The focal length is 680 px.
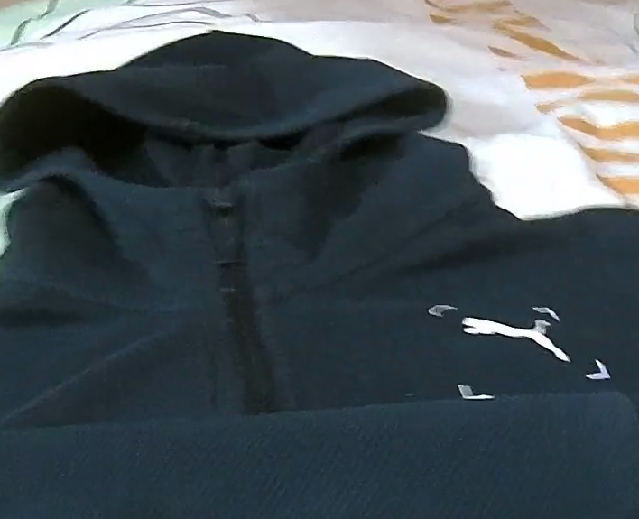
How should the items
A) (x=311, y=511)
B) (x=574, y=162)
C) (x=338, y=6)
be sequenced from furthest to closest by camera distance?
(x=338, y=6)
(x=574, y=162)
(x=311, y=511)

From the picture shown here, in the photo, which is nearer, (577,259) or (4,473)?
(4,473)

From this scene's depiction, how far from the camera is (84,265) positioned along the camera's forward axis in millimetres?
226

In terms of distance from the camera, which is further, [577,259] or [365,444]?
[577,259]

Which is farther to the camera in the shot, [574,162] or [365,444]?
[574,162]

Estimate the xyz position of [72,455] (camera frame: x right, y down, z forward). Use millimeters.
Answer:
(-61, 45, 151)

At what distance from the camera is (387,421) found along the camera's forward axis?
14.1 cm

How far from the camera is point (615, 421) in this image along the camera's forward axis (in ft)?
0.454

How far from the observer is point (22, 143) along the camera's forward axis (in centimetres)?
29.3

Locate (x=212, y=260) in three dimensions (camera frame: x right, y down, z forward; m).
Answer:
(-0.037, 0.000, 0.228)

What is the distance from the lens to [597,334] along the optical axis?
0.196 metres

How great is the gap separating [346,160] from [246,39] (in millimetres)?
160

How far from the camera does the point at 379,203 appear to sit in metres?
0.249

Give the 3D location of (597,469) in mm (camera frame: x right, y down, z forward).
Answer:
(60, 44, 131)

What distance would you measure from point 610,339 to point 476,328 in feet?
0.142

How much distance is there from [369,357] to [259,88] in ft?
0.666

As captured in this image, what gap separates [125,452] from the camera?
14.9 centimetres

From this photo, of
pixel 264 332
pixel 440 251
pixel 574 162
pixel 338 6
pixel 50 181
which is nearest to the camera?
pixel 264 332

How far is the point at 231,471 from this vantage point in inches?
5.47

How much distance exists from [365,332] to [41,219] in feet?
0.437

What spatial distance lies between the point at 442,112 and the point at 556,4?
406mm

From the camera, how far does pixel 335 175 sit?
0.864 feet

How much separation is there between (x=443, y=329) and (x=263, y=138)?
146 mm
